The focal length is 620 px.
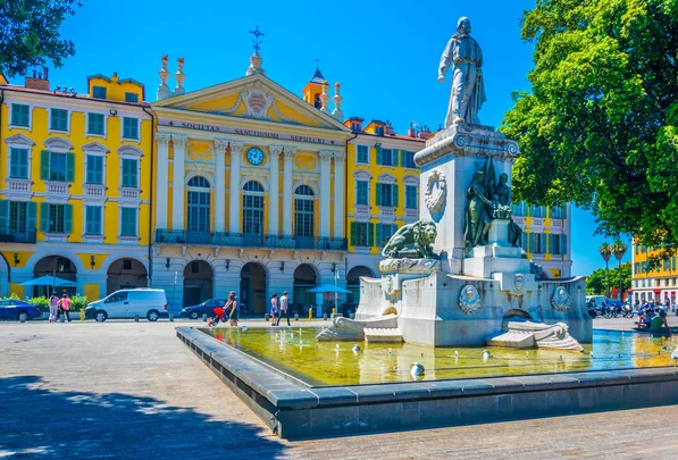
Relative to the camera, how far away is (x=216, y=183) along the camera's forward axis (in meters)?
40.7

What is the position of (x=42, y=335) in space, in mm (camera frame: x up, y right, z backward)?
(-3274, -9189, -19257)

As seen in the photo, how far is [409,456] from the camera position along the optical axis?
17.0 ft

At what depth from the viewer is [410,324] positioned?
1106 cm

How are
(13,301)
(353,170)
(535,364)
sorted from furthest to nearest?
(353,170) → (13,301) → (535,364)

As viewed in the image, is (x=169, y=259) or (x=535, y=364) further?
(x=169, y=259)

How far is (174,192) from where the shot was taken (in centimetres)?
3955

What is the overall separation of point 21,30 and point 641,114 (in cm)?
1604

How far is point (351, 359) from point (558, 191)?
15.0m

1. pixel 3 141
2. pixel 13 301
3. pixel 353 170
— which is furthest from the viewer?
pixel 353 170

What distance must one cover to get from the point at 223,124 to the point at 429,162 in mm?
30202

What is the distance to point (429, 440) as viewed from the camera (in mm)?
5653

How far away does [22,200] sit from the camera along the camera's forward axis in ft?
119

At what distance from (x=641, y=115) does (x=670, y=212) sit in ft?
9.78

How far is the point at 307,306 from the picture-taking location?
139ft

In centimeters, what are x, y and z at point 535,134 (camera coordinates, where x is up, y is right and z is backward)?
(312, 642, -2030)

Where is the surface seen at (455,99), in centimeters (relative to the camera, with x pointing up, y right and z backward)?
(261, 233, -1240)

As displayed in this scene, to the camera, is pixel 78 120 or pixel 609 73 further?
pixel 78 120

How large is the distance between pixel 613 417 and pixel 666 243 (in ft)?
54.2

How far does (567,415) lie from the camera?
664 cm

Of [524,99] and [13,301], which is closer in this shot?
[524,99]

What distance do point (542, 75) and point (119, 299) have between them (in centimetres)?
2297

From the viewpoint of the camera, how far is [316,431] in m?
5.72
